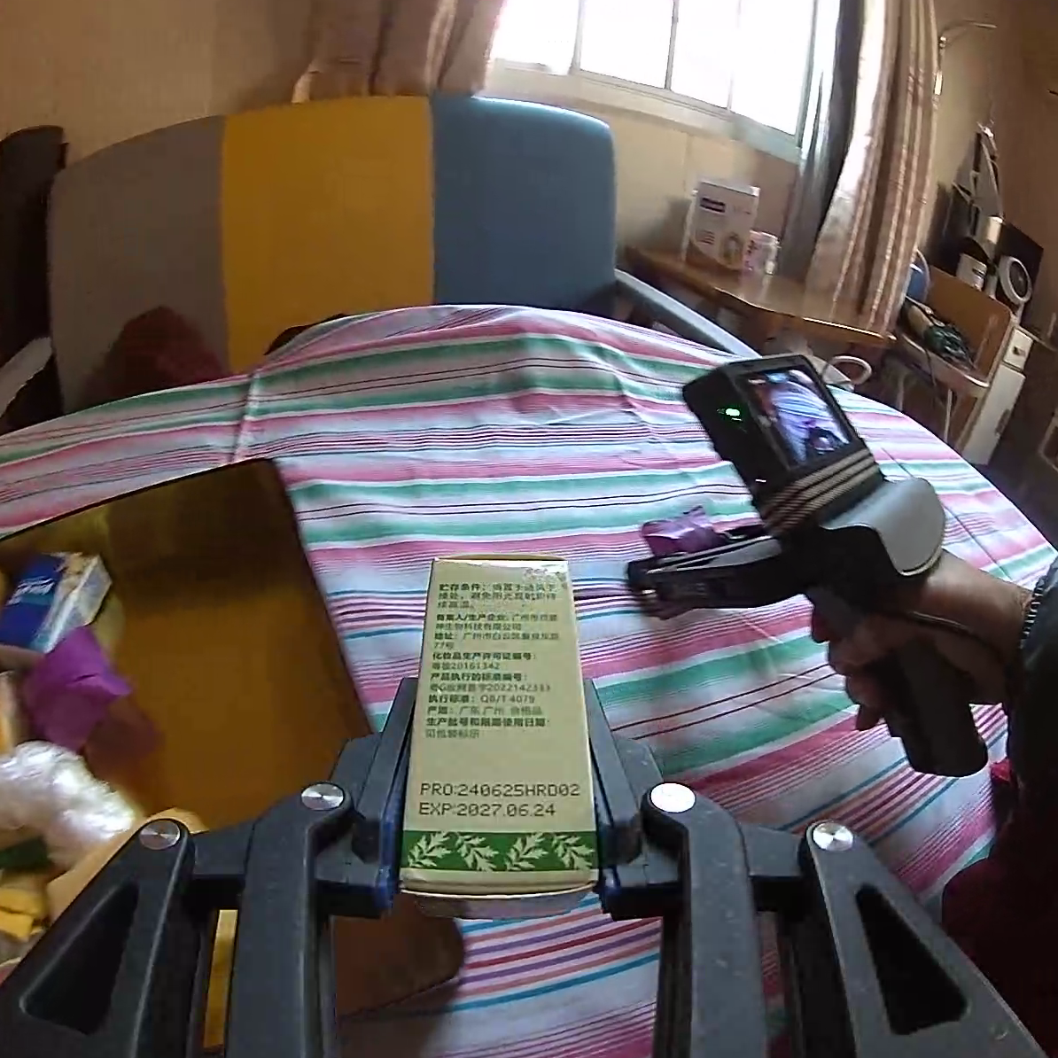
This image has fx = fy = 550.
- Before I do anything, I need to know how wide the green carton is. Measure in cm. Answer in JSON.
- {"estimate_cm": 3.0}
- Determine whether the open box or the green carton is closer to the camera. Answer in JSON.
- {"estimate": "green carton"}
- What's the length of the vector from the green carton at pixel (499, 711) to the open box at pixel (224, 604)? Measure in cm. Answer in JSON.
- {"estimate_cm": 23.1}
